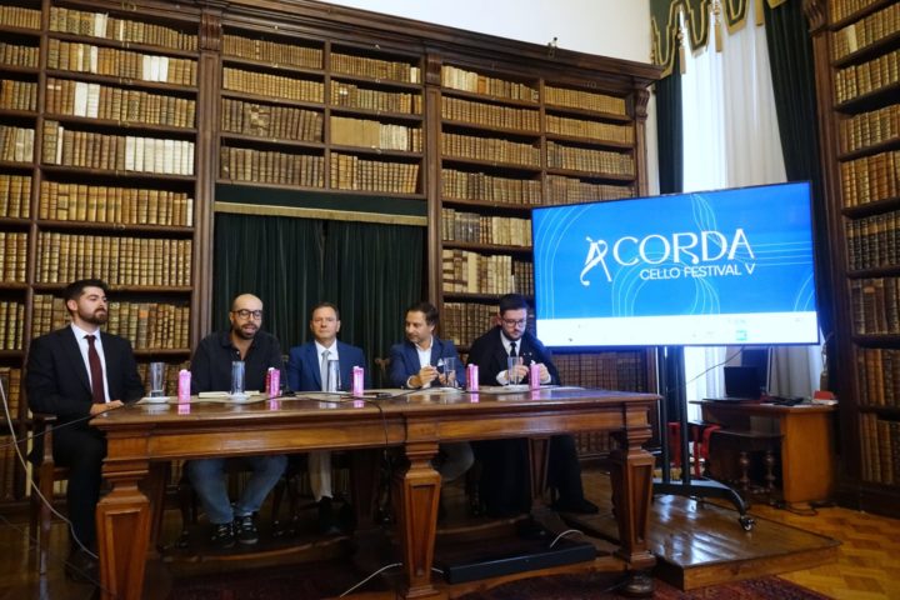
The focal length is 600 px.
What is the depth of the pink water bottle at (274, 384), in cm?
243.0
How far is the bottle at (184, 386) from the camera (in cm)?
213.0
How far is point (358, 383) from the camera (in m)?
2.317
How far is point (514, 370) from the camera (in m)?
2.718
